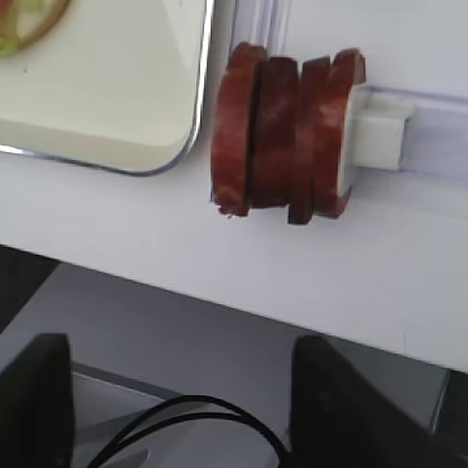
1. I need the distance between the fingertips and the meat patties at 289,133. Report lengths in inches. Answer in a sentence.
I'd put it at 4.9 inches.
